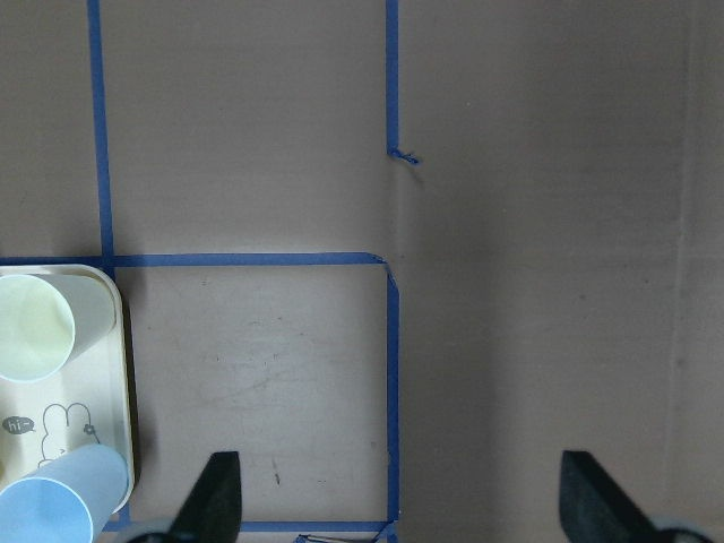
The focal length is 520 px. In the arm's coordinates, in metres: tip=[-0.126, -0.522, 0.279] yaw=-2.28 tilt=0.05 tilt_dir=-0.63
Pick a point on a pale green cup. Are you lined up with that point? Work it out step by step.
Pale green cup: pixel (33, 328)
Going straight down, the gripper lands at: (384, 321)
Error right in the image ≈ -0.285 m
Error up in the image ≈ 0.003 m
Image right, in the arm's axes = (cos(yaw), sin(yaw)) = (cos(-2.28), sin(-2.28)) = (-0.651, -0.759)
Image up, in the arm's axes = (-sin(yaw), cos(yaw)) = (0.759, -0.651)
Move = error right × image right + error up × image up = -0.285 × (-0.651, -0.759) + 0.003 × (0.759, -0.651) = (0.188, 0.214) m
Goal = tip + move = (-0.126, -0.522) + (0.188, 0.214) = (0.062, -0.308) m
Length of the move = √(0.188² + 0.214²) = 0.285 m
Lined up (within 0.02 m)? 0.285 ≥ 0.02, so no
